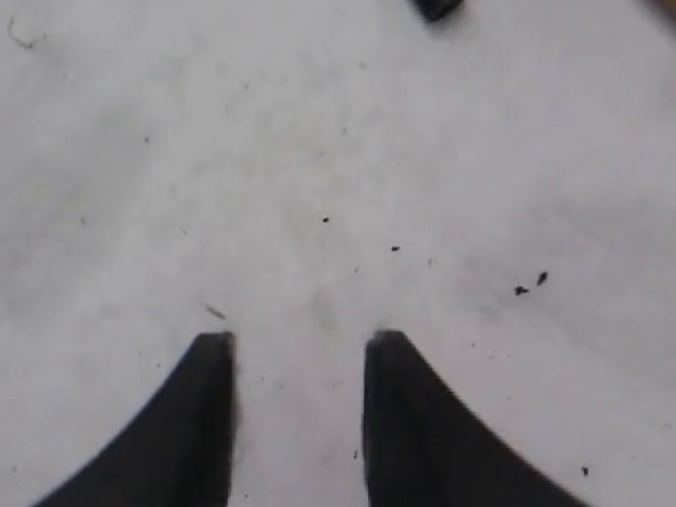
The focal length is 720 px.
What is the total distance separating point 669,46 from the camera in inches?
11.38

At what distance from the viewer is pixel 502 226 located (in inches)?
11.51

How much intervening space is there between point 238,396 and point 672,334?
16.9 cm

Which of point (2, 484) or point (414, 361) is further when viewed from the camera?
point (2, 484)

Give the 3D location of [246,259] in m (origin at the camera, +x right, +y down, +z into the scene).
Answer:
(-0.037, 0.002, 0.295)

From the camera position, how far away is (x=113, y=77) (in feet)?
0.970

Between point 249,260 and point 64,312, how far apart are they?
0.080 metres

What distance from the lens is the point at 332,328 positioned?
0.295m

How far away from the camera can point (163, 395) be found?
9.4 cm

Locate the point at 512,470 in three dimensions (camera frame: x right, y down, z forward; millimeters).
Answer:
(19, 24, 85)

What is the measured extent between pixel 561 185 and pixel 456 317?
6.6 cm

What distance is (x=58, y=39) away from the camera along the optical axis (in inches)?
11.66

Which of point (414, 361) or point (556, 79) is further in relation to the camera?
point (556, 79)

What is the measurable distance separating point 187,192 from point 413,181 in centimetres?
9.3

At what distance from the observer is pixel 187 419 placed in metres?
0.088

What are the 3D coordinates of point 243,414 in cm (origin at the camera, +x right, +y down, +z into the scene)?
(-3.8, 6.4, 29.6)

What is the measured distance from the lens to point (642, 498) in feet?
0.956

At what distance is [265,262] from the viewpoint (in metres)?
0.295

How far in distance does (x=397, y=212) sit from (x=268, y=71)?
0.257 ft

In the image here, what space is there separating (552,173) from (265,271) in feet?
0.395
